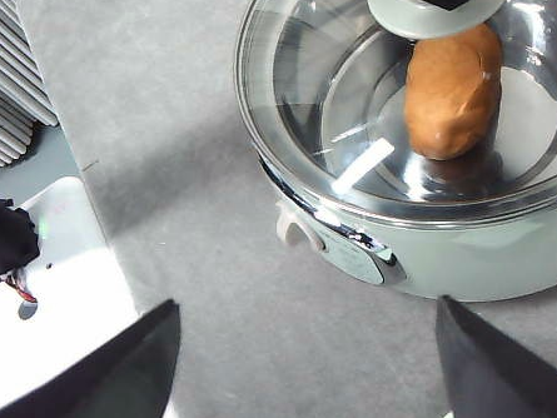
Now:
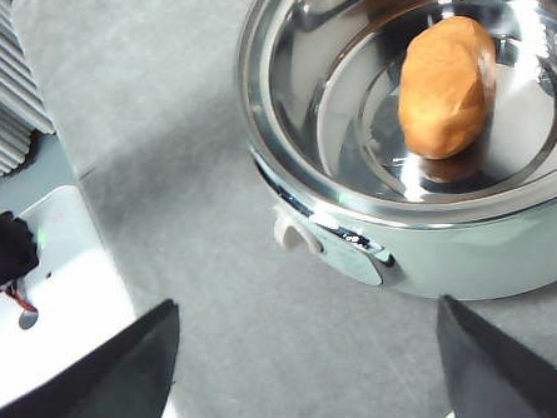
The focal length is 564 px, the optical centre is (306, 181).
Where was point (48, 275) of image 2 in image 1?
[48, 266]
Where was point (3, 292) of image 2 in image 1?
[2, 281]
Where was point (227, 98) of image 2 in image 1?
[231, 93]
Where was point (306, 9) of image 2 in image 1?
[313, 5]
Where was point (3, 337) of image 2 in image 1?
[1, 326]
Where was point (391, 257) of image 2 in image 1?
[393, 256]
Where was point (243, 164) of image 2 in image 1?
[246, 160]
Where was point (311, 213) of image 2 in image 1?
[314, 210]
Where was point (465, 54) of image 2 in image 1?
[471, 55]
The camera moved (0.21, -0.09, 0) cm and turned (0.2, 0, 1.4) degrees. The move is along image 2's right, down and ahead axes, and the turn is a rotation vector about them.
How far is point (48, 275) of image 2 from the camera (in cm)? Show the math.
Same point in image 1: (48, 266)
Lens distortion: small
Corrected for the turn = (48, 266) rotated by (-0.2, 0, -1.4) degrees = (50, 274)
Parallax in x = 50 - 48 = 2 px, too small to triangulate
Estimated depth ~ 49.0 cm
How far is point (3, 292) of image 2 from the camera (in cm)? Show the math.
Same point in image 1: (2, 281)
Lens distortion: small
Corrected for the turn = (2, 281) rotated by (-0.2, 0, -1.4) degrees = (4, 290)
Parallax in y = 290 - 292 = -2 px, too small to triangulate
Estimated depth ~ 49.3 cm
